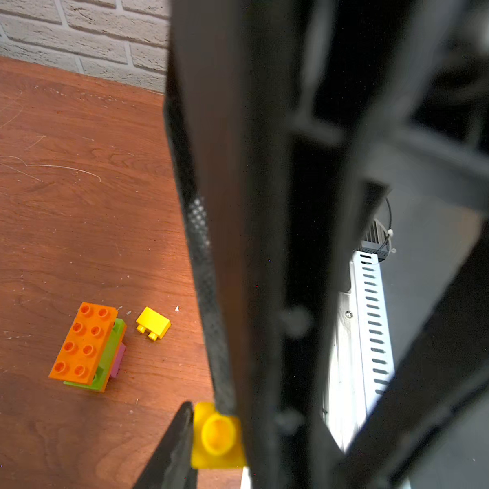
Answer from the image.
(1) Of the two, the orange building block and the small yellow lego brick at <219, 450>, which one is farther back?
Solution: Between the orange building block and the small yellow lego brick at <219, 450>, the greater distance from the camera belongs to the orange building block.
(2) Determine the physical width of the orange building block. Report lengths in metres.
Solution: The physical width of the orange building block comes out to 0.034 meters.
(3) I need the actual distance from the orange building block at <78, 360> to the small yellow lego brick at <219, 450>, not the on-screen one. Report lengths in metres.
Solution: Going straight from the orange building block at <78, 360> to the small yellow lego brick at <219, 450> covers 0.205 meters.
